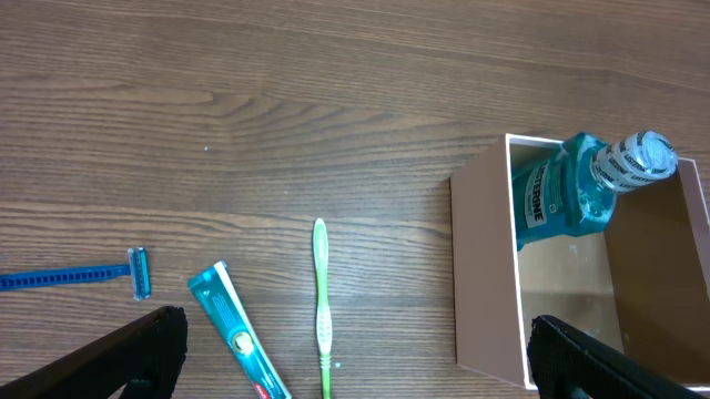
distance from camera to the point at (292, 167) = 35.3 centimetres.
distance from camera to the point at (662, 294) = 33.2 centimetres.
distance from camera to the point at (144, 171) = 32.6 centimetres.
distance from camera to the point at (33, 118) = 32.1 centimetres.
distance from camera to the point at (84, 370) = 6.1 centimetres.
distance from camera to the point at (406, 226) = 35.8 centimetres.
